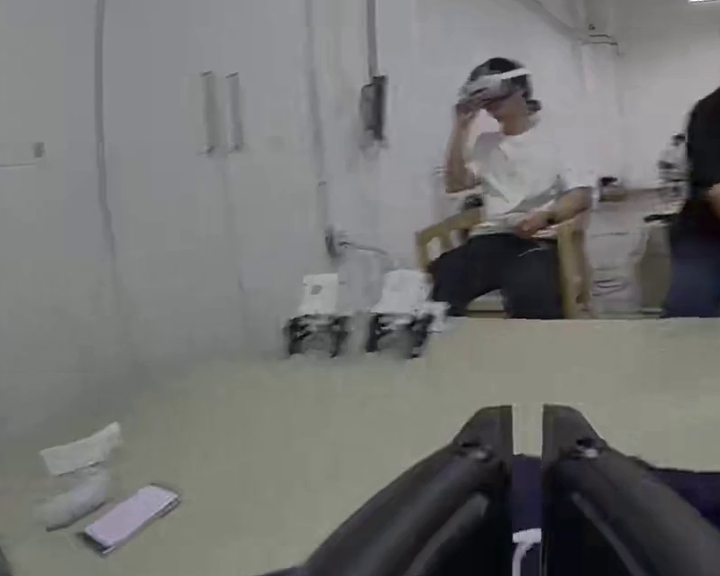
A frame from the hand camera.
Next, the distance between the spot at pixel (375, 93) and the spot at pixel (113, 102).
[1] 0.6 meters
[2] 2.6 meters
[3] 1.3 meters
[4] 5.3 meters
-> 3
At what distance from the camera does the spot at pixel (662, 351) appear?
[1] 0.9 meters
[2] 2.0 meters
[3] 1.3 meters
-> 1
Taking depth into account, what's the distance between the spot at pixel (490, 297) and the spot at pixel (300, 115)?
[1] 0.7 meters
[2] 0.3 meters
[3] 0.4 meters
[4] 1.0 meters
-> 4
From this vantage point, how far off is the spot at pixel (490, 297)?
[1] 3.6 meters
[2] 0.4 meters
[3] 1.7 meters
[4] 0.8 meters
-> 3
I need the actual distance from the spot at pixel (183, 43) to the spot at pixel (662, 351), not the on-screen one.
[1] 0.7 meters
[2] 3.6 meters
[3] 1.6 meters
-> 3
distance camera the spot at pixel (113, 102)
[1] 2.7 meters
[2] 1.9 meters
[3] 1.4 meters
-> 3
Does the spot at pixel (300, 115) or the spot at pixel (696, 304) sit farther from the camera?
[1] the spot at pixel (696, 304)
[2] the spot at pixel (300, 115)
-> 2
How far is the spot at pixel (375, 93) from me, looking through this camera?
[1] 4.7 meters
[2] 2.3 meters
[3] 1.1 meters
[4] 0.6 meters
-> 2
